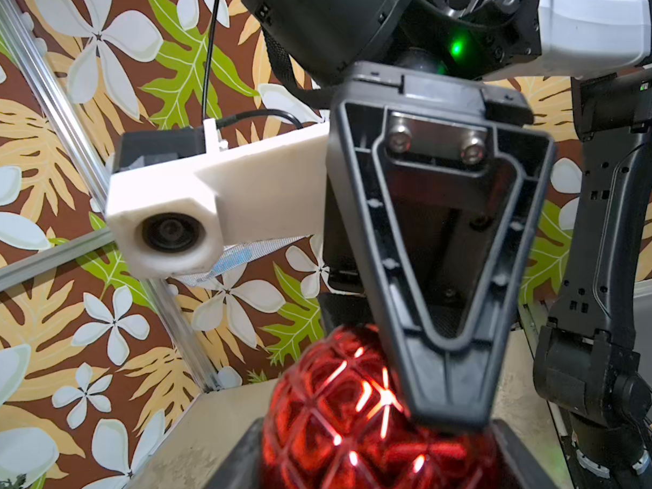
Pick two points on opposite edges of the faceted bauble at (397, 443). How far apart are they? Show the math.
True span ≈ 4.9 cm
Endpoints: (262, 443), (494, 443)
Span in the image = 494 − 262 = 232 px
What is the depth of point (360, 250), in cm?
8.5
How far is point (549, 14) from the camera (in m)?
0.23
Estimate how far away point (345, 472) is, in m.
0.07
